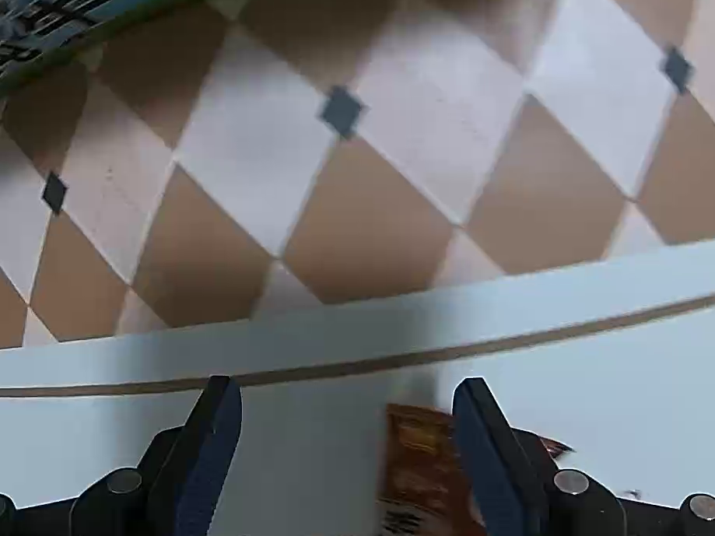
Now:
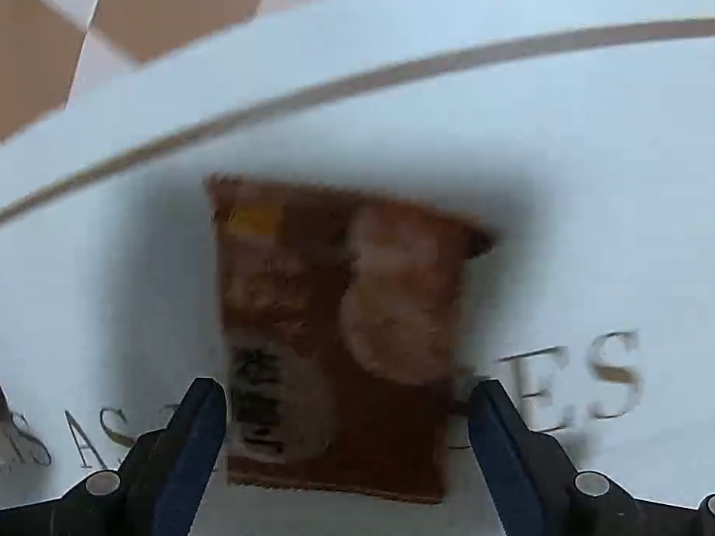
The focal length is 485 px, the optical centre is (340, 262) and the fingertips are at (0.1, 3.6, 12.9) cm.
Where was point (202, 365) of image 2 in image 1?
[356, 520]
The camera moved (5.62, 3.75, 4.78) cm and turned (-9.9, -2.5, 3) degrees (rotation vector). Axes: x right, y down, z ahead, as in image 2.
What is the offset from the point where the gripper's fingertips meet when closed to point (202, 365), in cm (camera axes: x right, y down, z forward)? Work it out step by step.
Match in image 1: (356, 520)
Lens distortion: large, but it mostly cancels out here
Without the rotation = (356, 520) rotated by (9.9, 2.5, -3) degrees = (386, 420)
Disparity in x = 386 - 202 = 184 px
Pixels from centre = 386 - 340 = 46 px
Depth = (focal length * move right - pixels from centre * move ahead) / disparity = (485 * 5.62 - 46 * 4.78) / 184 = (2725.7 - 219.88) / 184 = 2505.82 / 184 = 13.6 cm
Right of the camera ≈ -4.1 cm
Down from the camera ≈ 3.0 cm
From the fingertips = (right, down, depth) - fingertips = (-4.1, 3.0, 13.6) - (0.1, 3.6, 12.9) = (-4.2, -0.6, 0.7) cm
Between the fingers? maybe
